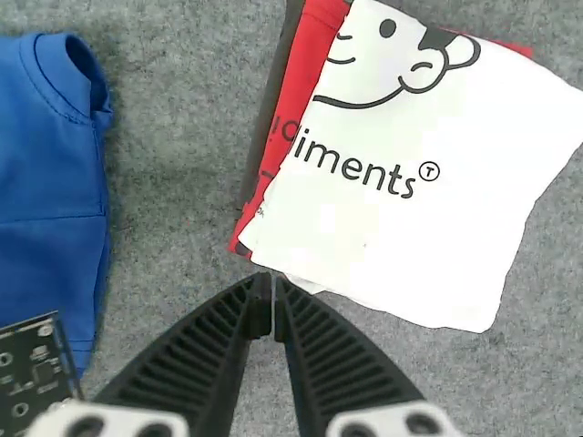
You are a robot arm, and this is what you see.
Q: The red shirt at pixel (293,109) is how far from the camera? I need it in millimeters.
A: 248 millimeters, roughly.
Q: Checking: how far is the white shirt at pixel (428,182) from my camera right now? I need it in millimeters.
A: It's 237 millimeters away.
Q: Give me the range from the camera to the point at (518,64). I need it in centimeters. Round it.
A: It's 23 centimeters away.
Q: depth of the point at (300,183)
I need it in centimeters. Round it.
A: Close to 23 centimeters.
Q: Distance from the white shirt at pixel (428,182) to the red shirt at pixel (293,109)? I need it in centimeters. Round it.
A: 9 centimeters or so.
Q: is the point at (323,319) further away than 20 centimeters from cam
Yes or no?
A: no
